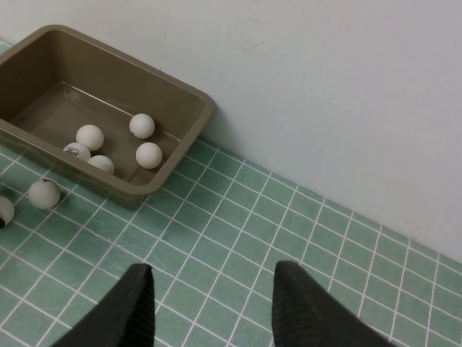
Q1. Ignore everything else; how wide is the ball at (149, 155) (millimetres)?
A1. 39 mm

